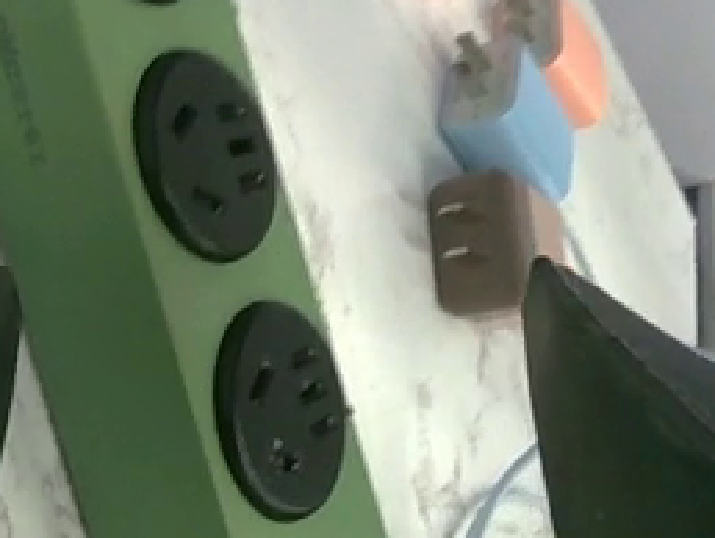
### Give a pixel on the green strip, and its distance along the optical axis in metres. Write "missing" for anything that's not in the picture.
29,126, 0.168m

